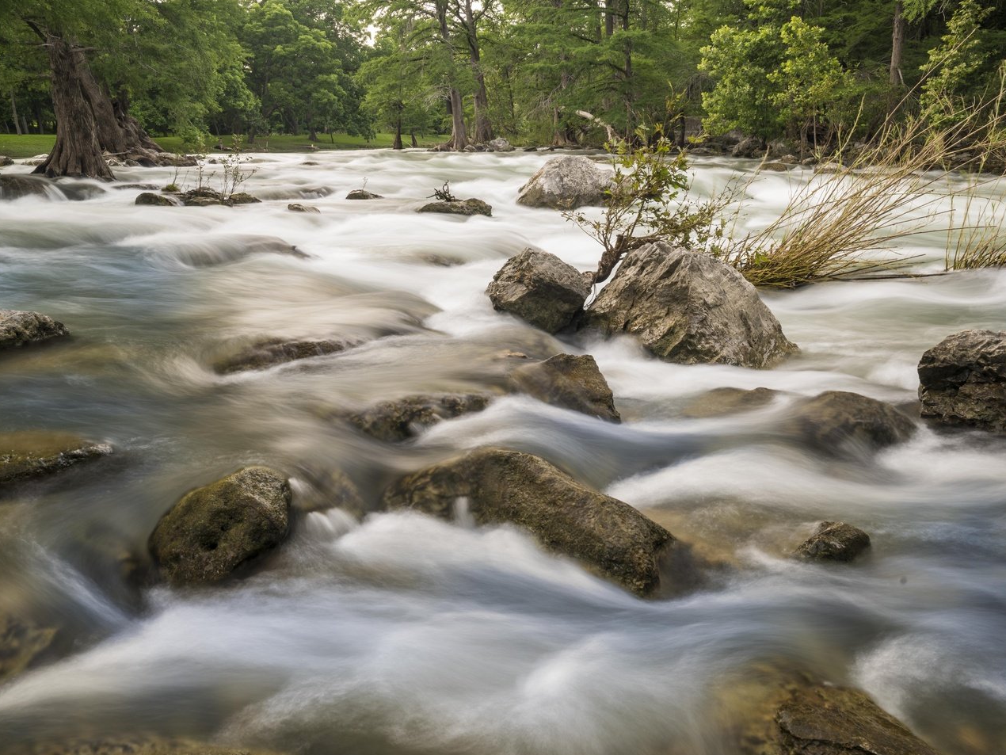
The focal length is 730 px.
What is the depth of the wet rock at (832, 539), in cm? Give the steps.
Edge pixels: (802, 542), (869, 546)
True size ≈ 28.6 cm
Size in pixels = sqrt((869 - 802)^2 + (546 - 542)^2) = 67 px
Distance from the camera = focal length * true size / size in pixels = 730 * 28.6 / 67 = 311.6 cm
